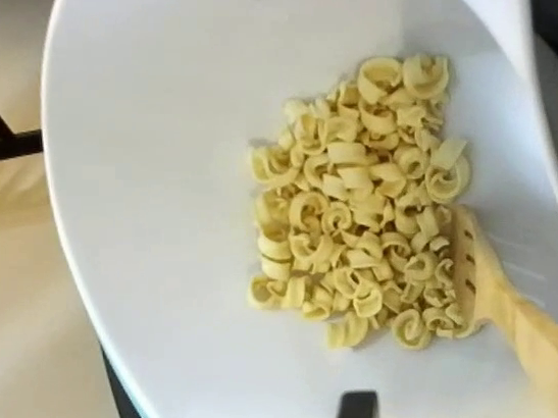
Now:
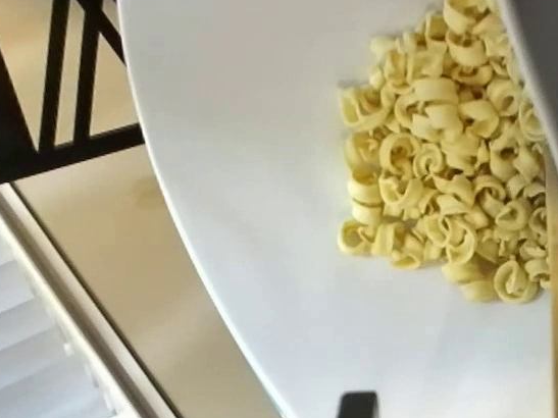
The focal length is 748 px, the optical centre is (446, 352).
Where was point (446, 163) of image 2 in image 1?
[354, 220]
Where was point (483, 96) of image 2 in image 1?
[390, 159]
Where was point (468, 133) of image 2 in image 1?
[377, 192]
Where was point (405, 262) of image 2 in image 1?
[316, 313]
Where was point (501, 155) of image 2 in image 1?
[406, 212]
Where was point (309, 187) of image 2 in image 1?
[213, 237]
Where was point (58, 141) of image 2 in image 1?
out of view
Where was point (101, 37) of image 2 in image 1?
out of view
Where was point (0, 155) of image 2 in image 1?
out of view
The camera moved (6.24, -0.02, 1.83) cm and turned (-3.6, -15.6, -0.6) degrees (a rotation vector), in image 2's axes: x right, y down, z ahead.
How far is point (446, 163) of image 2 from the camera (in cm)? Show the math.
In image 1: (354, 220)
Lens distortion: small
Without the rotation = (354, 220) rotated by (3.6, 15.6, 0.6) degrees = (561, 170)
Disparity in x = 561 - 446 = 115 px
Pixels from centre = 561 - 446 = 115 px
Depth = (focal length * move right - pixels from centre * move ahead) / disparity = (748 * 6.24 - 115 * 1.83) / 115 = (4667.52 - 210.45) / 115 = 4457.07 / 115 = 38.8 cm
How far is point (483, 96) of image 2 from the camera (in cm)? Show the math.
In image 1: (390, 159)
Lens distortion: small
Without the rotation = (390, 159) rotated by (3.6, 15.6, 0.6) degrees = (599, 104)
Disparity in x = 599 - 483 = 116 px
Pixels from centre = 599 - 446 = 153 px
Depth = (focal length * move right - pixels from centre * move ahead) / disparity = (748 * 6.24 - 153 * 1.83) / 116 = (4667.52 - 279.99) / 116 = 4387.53 / 116 = 37.8 cm
